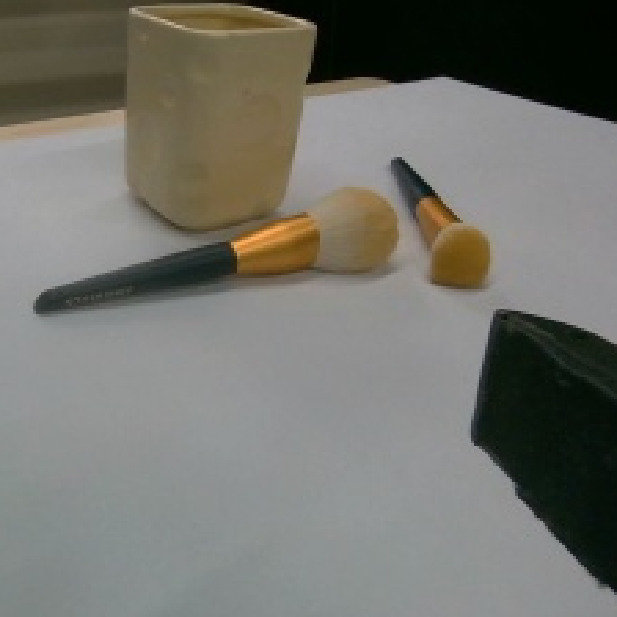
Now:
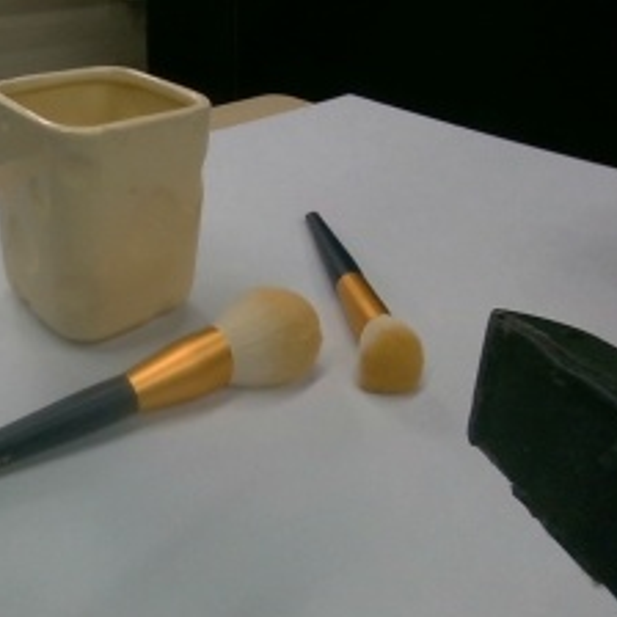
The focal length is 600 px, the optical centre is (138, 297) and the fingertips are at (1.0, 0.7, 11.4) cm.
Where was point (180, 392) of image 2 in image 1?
[271, 263]
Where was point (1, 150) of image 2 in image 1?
[137, 60]
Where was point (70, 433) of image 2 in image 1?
[179, 281]
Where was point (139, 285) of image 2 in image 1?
[241, 181]
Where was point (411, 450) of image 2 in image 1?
[473, 325]
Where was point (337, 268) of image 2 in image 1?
[416, 195]
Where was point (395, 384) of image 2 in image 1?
[464, 275]
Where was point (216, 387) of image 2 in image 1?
[302, 266]
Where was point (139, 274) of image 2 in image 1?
[242, 171]
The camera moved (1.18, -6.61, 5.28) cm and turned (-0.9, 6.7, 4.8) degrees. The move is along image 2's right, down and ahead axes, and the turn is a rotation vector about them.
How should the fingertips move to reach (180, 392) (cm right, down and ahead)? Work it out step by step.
Match in image 1: (271, 263)
Lens distortion: small
Corrected for the turn = (271, 263) rotated by (0.9, -6.7, -4.8) degrees = (195, 246)
Parallax in y = 246 - 392 = -146 px
Pixels from centre = 246 - 297 = -51 px
Depth = (focal length * move down - pixels from centre * move ahead) / parallax = (600 * (-6.61) - (-51) * 5.28) / (-146) = (-3966 - (-269.28)) / (-146) = -3696.72 / (-146) = 25.3 cm
Right of the camera = (x - centre x) * depth / focal length = (180 - 138) * 25.3 / 600 = 1.8 cm
Down from the camera = (y - centre y) * depth / focal length = (392 - 297) * 25.3 / 600 = 4.0 cm
From the fingertips = (right, down, depth) - fingertips = (1.8, 4.0, 25.3) - (1.0, 0.7, 11.4) = (0.8, 3.3, 13.9) cm
If I closed now, would that point be between the fingertips? no
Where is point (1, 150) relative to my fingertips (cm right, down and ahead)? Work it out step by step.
Match in image 1: (137, 60)
Lens distortion: small
Corrected for the turn = (137, 60) rotated by (0.9, -6.7, -4.8) degrees = (46, 51)
Parallax in y = 51 - 150 = -99 px
Pixels from centre = 51 - 297 = -246 px
Depth = (focal length * move down - pixels from centre * move ahead) / parallax = (600 * (-6.61) - (-246) * 5.28) / (-99) = (-3966 - (-1298.88)) / (-99) = -2667.12 / (-99) = 26.9 cm
Right of the camera = (x - centre x) * depth / focal length = (1 - 138) * 26.9 / 600 = -6.1 cm
Down from the camera = (y - centre y) * depth / focal length = (150 - 297) * 26.9 / 600 = -6.6 cm
From the fingertips = (right, down, depth) - fingertips = (-6.1, -6.6, 26.9) - (1.0, 0.7, 11.4) = (-7.1, -7.3, 15.5) cm
If I closed now, would that point be between the fingertips? no
